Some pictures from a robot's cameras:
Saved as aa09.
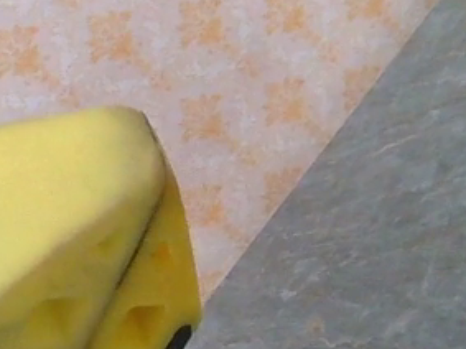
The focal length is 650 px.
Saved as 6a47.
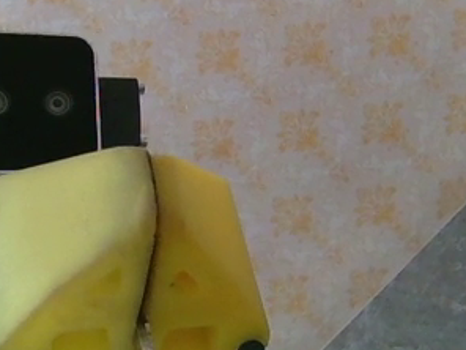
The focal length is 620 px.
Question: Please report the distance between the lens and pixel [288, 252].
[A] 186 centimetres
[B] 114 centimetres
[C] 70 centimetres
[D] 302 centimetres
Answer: [C] 70 centimetres

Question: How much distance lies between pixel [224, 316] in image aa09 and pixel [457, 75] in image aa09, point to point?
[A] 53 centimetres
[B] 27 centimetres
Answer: [B] 27 centimetres

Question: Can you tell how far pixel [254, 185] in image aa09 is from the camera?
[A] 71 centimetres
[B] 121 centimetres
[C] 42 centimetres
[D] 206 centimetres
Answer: [A] 71 centimetres

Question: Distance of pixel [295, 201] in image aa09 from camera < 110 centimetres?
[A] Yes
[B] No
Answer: [A] Yes

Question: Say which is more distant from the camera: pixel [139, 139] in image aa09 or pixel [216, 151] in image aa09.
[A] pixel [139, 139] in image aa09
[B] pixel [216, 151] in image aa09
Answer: [B] pixel [216, 151] in image aa09

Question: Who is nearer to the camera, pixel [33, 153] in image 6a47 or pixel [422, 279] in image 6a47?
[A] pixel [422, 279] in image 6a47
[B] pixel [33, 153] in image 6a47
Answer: [B] pixel [33, 153] in image 6a47

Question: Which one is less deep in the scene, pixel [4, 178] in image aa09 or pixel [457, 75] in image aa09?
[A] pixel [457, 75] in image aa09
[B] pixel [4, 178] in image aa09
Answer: [B] pixel [4, 178] in image aa09

